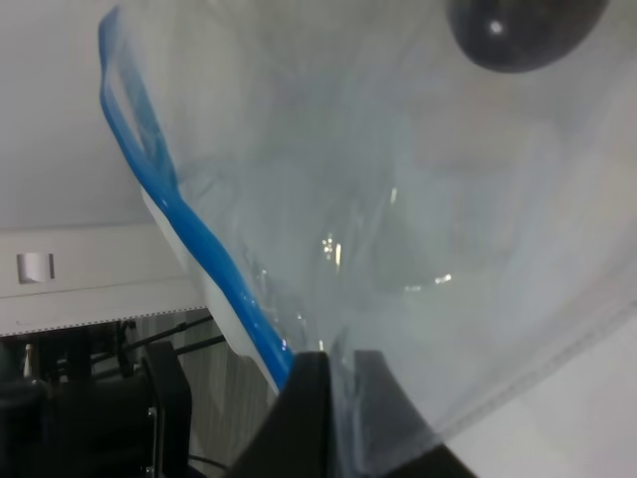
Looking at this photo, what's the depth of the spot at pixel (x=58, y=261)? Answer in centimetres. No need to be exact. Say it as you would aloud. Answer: One hundred forty-six centimetres.
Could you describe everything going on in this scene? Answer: A clear plastic bag with a blue strip along one edge fills most of the view, and dark gripper fingers reach in from the bottom. A dark, rounded, shiny object is partly visible at the top right. On the left there is a pale surface with a light-colored edge, and below it some black equipment and cables.
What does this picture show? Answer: It shows a close-up of a robot gripper at a transparent plastic bag with a blue edge, over a pale surface.
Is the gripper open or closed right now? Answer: The gripper looks closed, with its fingers together at the plastic.
